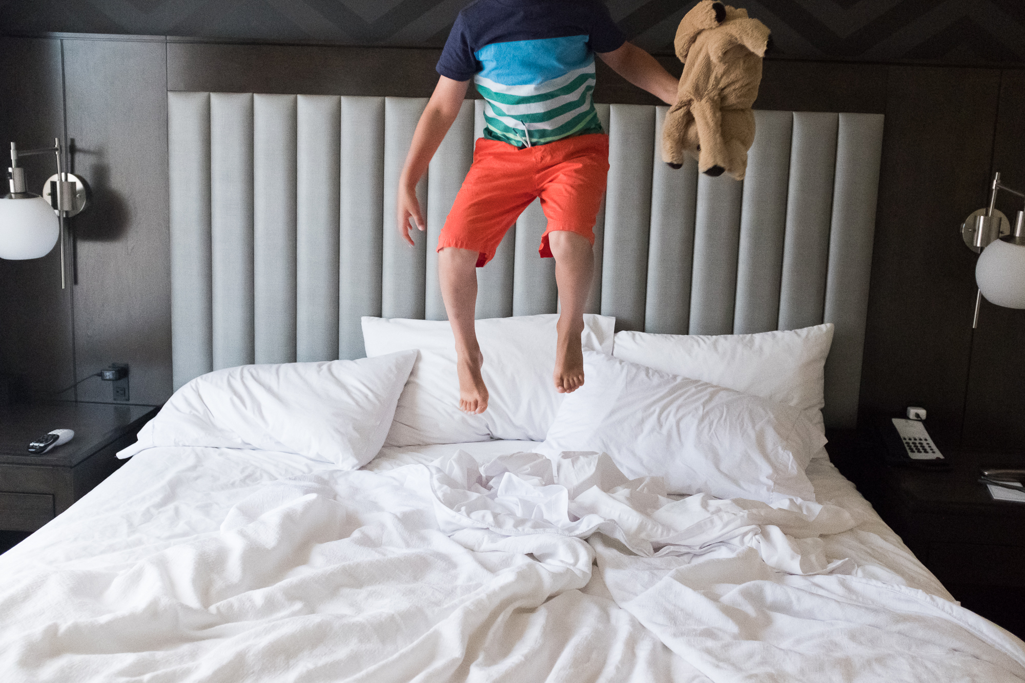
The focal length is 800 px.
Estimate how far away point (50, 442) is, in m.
2.396
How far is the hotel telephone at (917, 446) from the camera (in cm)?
258.8
